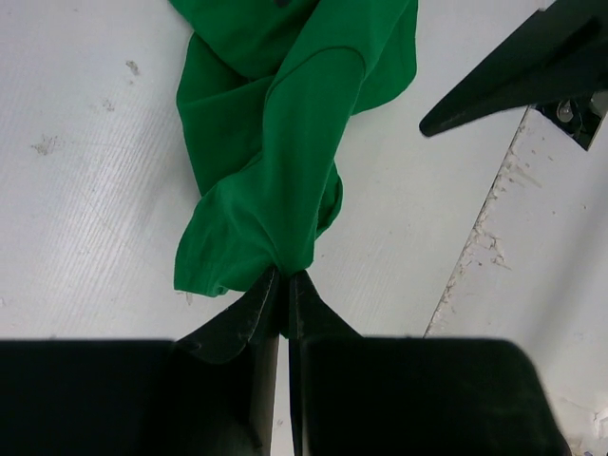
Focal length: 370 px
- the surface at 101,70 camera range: 29.5 cm
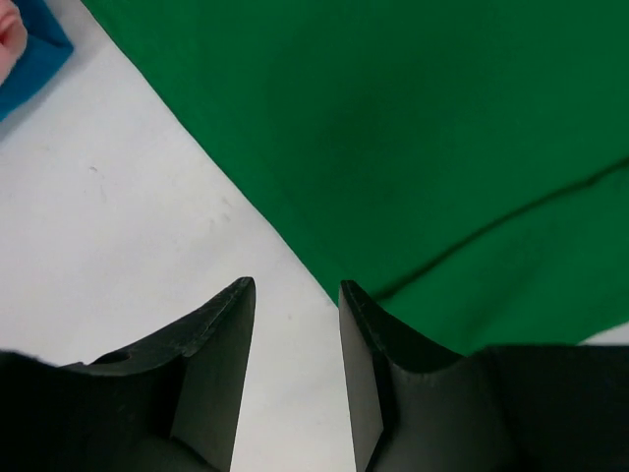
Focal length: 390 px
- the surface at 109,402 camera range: 4.9 cm
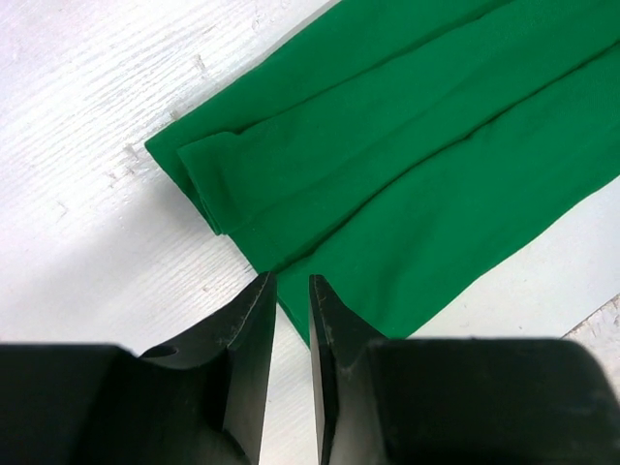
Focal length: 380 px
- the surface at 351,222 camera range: 23.7 cm
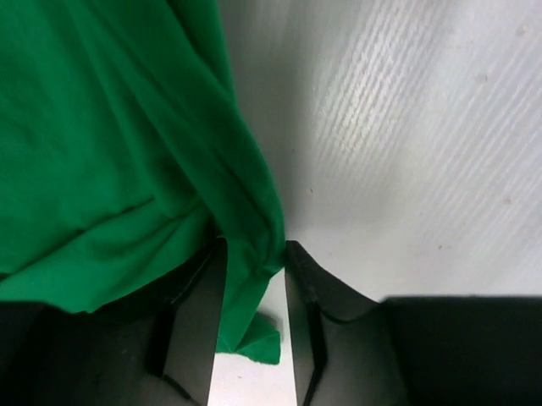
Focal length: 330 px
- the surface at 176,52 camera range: 11.2 cm
